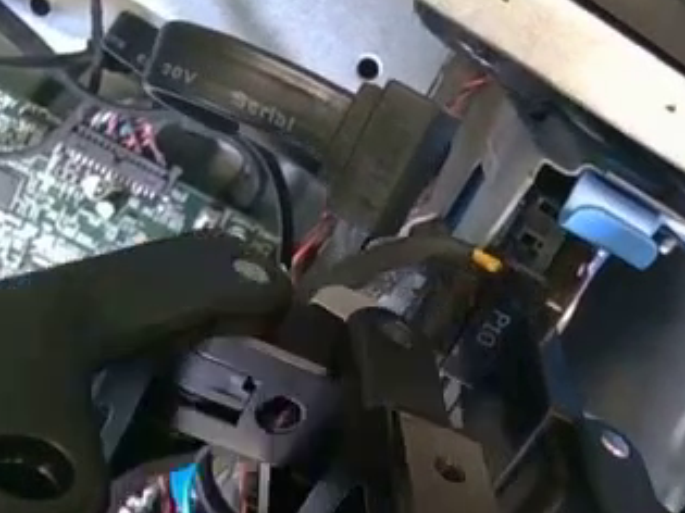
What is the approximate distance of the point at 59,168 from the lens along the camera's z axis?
0.943ft

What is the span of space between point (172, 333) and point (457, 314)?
6.0 centimetres

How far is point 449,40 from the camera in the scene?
155 millimetres

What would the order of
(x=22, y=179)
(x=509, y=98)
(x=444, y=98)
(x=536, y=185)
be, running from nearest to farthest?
1. (x=536, y=185)
2. (x=509, y=98)
3. (x=444, y=98)
4. (x=22, y=179)

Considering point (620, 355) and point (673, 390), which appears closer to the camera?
point (673, 390)

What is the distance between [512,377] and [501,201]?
3.0 centimetres

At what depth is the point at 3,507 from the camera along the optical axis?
0.221 feet

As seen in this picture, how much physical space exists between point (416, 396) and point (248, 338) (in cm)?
2.1

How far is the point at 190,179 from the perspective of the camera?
0.952ft

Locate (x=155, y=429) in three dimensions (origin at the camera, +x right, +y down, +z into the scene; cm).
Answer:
(-2.2, 2.0, 10.2)

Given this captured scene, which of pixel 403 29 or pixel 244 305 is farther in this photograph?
pixel 403 29

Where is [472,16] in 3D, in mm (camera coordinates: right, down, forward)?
(18, -32, 119)

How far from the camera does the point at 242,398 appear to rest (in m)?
0.10

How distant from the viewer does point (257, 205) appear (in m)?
0.29

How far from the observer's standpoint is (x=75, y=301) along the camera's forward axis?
0.10 meters

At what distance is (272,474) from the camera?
0.360 ft

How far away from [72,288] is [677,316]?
0.16m

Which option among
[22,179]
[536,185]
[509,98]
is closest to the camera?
[536,185]

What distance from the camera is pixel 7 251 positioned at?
0.982ft

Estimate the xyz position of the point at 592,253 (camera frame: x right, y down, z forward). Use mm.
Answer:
(43, -1, 147)

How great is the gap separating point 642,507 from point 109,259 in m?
0.07

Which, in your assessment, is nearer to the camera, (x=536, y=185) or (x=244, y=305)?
(x=244, y=305)

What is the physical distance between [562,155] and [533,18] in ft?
0.09
